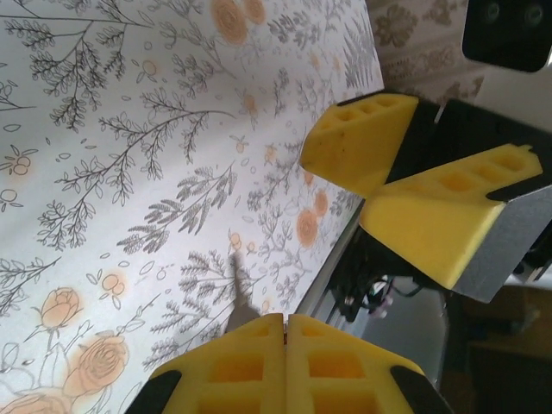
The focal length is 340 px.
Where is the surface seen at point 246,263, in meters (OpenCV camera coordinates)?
(-0.026, 0.045, 0.272)

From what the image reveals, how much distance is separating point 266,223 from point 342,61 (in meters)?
0.267

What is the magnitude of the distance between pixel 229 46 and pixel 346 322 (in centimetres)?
32.7

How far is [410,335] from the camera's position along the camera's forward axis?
621 millimetres

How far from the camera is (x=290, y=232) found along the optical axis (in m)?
0.325

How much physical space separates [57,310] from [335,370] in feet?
0.491

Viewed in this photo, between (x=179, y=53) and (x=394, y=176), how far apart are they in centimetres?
16.4

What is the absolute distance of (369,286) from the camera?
445mm

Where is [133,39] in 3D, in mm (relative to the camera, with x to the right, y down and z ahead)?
(-87, -101, 199)

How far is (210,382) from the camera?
62 mm

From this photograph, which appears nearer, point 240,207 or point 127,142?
point 127,142

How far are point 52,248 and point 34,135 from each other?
54 millimetres

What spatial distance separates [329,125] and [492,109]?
0.268 ft

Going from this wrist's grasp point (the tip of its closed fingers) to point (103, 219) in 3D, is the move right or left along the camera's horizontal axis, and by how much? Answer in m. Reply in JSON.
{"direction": "left", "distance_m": 0.097}

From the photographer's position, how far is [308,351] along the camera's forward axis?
0.231 feet

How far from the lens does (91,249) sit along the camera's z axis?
175 millimetres

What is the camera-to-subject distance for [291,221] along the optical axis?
0.327 m

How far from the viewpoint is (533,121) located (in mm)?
143

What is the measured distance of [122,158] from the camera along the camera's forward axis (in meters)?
0.191

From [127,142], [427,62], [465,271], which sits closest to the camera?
[465,271]

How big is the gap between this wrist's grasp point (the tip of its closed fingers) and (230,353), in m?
0.026

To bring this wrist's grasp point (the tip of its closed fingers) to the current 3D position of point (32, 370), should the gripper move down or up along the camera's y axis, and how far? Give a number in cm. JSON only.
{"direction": "down", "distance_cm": 4.0}

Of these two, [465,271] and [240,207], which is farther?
[240,207]

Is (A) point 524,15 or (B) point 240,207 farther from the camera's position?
(B) point 240,207

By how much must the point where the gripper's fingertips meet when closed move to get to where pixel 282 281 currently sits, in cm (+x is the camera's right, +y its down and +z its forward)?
(0.1, 3.4, 21.7)

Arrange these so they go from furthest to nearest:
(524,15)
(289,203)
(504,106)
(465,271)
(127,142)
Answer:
(289,203) > (127,142) > (504,106) > (524,15) > (465,271)

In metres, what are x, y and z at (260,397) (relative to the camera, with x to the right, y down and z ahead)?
(-0.003, 0.032, 0.057)
